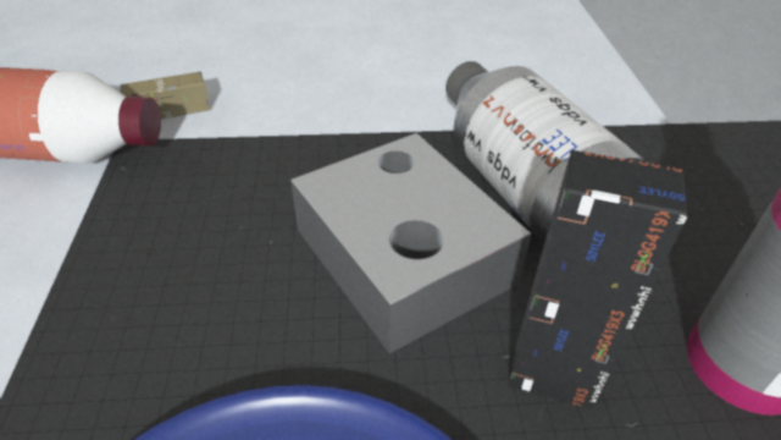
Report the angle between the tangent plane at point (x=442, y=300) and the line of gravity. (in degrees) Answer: 0
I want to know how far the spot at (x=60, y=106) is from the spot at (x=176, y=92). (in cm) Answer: 8.4
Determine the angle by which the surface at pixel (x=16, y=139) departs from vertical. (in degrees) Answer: 2
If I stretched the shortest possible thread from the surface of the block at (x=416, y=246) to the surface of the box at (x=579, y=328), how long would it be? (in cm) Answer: 2.9
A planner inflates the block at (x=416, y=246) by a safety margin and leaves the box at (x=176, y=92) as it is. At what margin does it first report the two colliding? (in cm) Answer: 14.5
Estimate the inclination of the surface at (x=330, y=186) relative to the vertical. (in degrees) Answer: 90
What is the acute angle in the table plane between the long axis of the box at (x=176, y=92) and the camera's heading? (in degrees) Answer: 69
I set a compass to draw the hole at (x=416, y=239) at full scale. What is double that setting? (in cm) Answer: 2.6
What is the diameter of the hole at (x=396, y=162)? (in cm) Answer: 2.0
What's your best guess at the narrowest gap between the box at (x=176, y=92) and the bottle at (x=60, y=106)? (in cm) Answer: 0.9
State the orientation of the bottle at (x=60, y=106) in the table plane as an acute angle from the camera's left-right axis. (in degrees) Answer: 5
